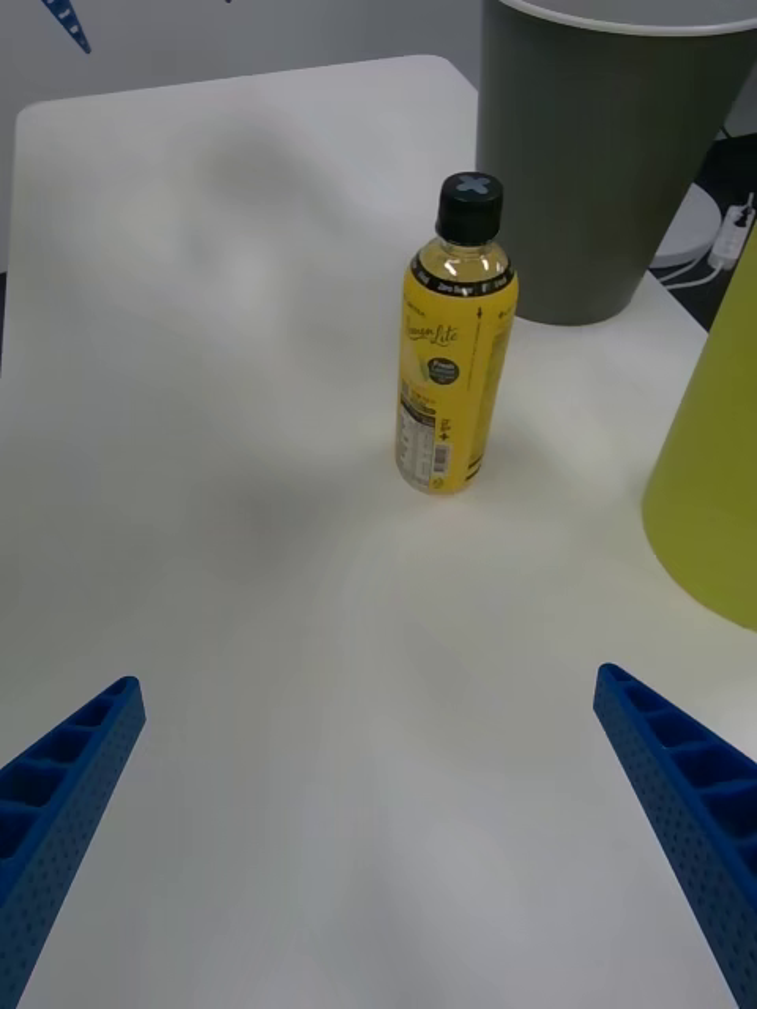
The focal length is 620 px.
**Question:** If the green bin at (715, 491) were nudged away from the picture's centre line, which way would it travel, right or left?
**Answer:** Right.

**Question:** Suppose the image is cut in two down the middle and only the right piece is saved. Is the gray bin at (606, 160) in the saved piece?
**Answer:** Yes.

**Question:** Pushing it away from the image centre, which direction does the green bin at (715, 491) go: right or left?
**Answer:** Right.

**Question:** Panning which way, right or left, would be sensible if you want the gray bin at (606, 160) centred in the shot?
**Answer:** Right.

